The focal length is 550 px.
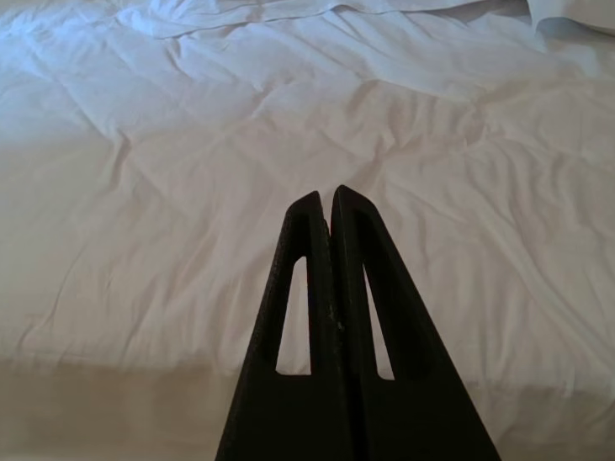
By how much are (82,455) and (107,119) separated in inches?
16.57

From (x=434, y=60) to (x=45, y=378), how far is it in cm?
68.8

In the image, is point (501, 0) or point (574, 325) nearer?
point (574, 325)

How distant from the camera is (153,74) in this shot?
0.806 metres

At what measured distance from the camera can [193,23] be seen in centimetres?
92.9

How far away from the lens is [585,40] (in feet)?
2.895

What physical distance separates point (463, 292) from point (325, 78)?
416mm

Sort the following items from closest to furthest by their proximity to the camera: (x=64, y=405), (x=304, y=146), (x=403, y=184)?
(x=64, y=405), (x=403, y=184), (x=304, y=146)

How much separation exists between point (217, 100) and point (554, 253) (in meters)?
0.469

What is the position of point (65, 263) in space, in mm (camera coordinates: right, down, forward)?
(-244, 33, 537)

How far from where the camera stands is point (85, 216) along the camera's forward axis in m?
0.580

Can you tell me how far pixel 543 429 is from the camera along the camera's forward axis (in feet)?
1.622

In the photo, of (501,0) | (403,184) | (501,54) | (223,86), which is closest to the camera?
(403,184)

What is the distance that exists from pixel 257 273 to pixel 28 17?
2.460 ft

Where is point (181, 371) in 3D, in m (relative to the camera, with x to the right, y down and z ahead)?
(-0.116, 0.129, 0.494)

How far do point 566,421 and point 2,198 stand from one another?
616mm

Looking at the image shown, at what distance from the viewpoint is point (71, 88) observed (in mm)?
771

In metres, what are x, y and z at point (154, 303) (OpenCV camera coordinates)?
(-0.145, 0.069, 0.510)

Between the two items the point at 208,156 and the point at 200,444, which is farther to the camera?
the point at 208,156

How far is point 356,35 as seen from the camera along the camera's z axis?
900 millimetres

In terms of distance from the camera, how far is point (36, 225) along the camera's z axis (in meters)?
0.570

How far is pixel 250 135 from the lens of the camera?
0.693m

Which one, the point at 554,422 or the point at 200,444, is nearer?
the point at 554,422
